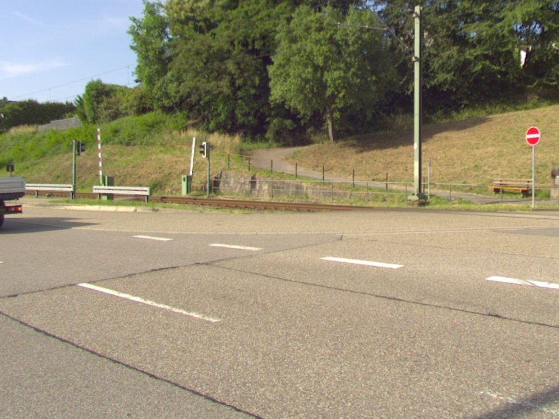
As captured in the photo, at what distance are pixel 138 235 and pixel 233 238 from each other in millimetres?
2854

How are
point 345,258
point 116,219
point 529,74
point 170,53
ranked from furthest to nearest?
point 170,53 > point 529,74 > point 116,219 > point 345,258

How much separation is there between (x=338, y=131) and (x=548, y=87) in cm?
1808

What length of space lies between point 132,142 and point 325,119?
19.7m

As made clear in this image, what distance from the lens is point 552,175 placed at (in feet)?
85.1

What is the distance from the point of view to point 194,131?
48894mm

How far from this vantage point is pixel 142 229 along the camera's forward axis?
51.6 ft

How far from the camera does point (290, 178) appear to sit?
102 feet

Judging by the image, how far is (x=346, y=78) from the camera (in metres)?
32.7

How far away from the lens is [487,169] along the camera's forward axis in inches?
1113

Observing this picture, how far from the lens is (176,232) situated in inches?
576

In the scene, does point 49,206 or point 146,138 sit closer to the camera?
point 49,206

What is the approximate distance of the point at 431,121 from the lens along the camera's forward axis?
41.9 meters

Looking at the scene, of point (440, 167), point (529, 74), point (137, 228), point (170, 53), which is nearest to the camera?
point (137, 228)

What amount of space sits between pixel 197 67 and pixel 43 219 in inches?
899

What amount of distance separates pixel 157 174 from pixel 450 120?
21370 millimetres

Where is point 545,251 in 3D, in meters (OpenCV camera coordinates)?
(4.47, 0.70, 9.47)

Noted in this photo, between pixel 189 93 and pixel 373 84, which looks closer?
pixel 373 84

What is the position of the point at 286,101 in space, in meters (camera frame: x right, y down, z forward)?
(0.49, -7.46, 40.56)

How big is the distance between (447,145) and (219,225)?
20.9 meters

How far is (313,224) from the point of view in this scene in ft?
50.3

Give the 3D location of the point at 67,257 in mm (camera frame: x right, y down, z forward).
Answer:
(-3839, 834, 10877)
